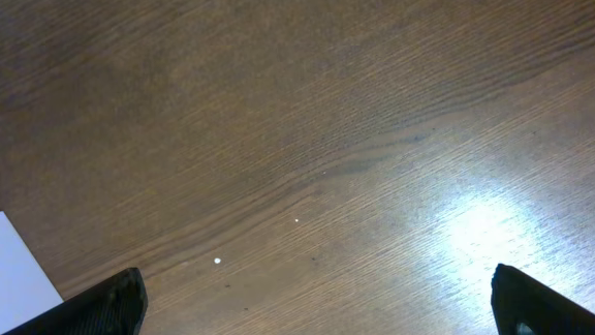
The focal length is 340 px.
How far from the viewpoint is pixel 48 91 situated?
0.843 feet

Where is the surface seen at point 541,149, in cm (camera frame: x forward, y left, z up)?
(27.6, -20.8, 1.5)

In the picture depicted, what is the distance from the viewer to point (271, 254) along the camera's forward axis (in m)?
0.284

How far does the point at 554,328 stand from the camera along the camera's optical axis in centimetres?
6.9

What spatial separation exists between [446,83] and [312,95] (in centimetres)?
10.9

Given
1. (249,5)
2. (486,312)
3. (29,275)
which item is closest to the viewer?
(249,5)

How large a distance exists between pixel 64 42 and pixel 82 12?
2.6 cm

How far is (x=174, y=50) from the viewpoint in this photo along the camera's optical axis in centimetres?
25.6

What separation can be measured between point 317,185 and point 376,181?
0.049 meters

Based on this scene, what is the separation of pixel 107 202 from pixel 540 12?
1.242 ft

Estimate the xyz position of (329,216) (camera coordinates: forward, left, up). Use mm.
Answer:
(280, -27, -41)

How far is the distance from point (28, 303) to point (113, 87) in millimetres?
179

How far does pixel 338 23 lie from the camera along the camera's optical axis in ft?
0.841

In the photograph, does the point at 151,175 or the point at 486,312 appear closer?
the point at 151,175

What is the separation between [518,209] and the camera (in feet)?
0.933

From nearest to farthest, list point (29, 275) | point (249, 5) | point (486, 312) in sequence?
1. point (249, 5)
2. point (29, 275)
3. point (486, 312)

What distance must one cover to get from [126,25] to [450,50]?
25.0cm

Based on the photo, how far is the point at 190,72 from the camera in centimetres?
25.9

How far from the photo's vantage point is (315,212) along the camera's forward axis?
0.917 feet

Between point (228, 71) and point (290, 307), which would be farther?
point (290, 307)

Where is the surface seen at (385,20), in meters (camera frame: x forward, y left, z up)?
(0.257, -0.069, 0.115)

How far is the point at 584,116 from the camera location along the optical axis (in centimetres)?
27.3
